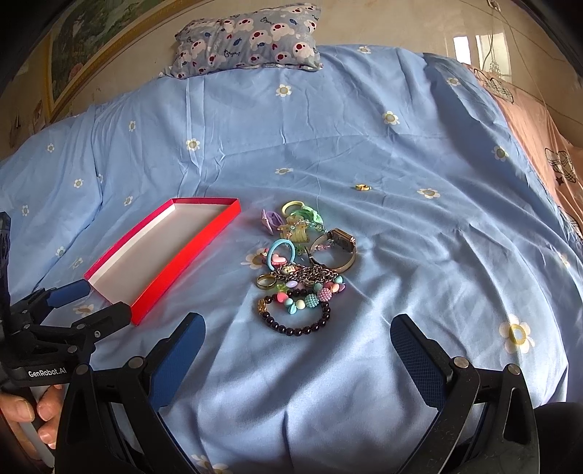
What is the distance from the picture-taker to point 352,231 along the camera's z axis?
0.307 metres

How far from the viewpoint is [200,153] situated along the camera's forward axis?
60.0cm

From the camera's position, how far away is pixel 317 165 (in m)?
0.511

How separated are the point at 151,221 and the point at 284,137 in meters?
0.417

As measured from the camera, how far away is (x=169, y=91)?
1.770 ft

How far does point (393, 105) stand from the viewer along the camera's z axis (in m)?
0.494

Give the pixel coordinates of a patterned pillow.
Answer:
(251, 37)

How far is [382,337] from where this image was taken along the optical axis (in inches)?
6.62

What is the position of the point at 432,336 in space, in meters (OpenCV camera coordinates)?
(0.120, 0.075, 0.160)

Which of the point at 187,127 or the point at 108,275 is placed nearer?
the point at 108,275

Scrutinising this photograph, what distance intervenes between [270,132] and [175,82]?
0.432 meters

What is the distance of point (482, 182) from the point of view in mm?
378

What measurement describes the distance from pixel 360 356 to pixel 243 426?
106 mm

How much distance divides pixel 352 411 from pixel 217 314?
158 mm

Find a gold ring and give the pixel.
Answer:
(266, 281)

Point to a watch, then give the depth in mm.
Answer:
(341,248), 284 mm

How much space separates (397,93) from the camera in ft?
1.620

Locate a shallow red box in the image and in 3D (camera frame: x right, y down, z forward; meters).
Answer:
[153, 292], at (-0.186, 0.054, 0.246)

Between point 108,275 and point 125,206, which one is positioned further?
point 125,206

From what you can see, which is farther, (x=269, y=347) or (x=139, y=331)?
(x=139, y=331)

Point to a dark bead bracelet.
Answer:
(299, 321)

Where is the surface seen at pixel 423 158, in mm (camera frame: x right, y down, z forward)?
(323, -233, 467)
